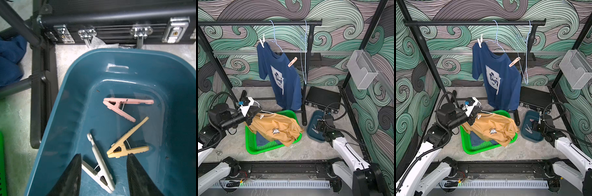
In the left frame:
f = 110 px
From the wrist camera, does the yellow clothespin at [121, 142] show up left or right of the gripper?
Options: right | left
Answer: right
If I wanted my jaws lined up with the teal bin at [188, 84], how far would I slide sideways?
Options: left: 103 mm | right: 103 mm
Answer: right: 103 mm
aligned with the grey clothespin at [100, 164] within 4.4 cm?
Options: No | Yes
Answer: No
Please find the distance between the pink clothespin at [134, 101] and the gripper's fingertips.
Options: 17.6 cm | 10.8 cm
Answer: 10.8 cm
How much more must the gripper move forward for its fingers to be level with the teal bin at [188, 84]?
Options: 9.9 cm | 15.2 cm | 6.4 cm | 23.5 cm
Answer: 6.4 cm
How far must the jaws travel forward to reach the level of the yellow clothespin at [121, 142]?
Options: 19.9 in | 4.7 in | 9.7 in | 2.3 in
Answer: 2.3 in
